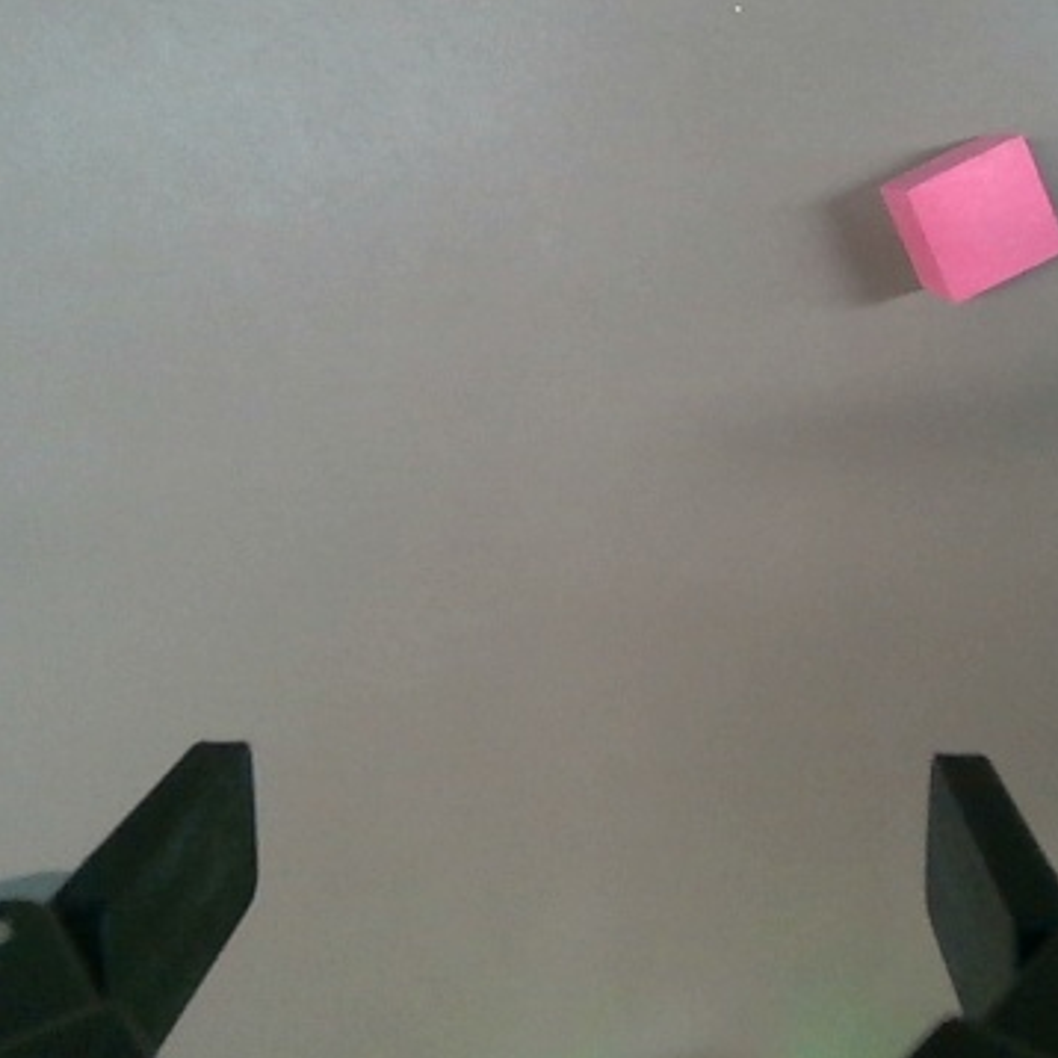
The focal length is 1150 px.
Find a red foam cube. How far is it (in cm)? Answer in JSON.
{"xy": [973, 211], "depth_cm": 53.0}
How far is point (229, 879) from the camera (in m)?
0.145
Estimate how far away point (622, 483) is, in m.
0.617
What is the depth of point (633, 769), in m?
0.653
